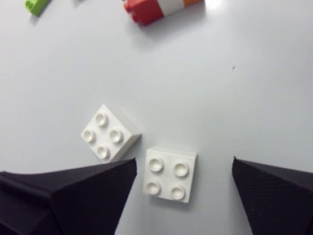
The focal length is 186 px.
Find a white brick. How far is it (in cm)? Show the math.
Pixel: (171, 175)
Opposite edges: (145, 170), (192, 178)
Size in pixels = √((192 - 145)² + (178 - 170)²) = 48 px
True size ≈ 3.0 cm
Distance from the camera = focal length · true size / size in pixels = 186 · 3.0 / 48 = 11.6 cm
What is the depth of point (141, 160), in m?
0.13
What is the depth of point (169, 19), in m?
0.14
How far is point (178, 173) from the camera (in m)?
0.11
